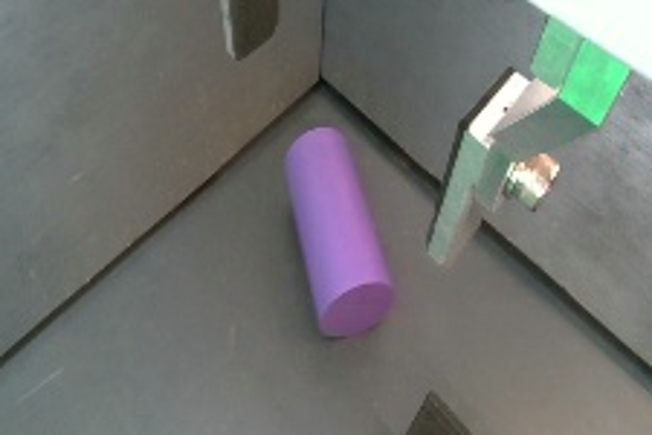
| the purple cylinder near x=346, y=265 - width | 4.6 cm |
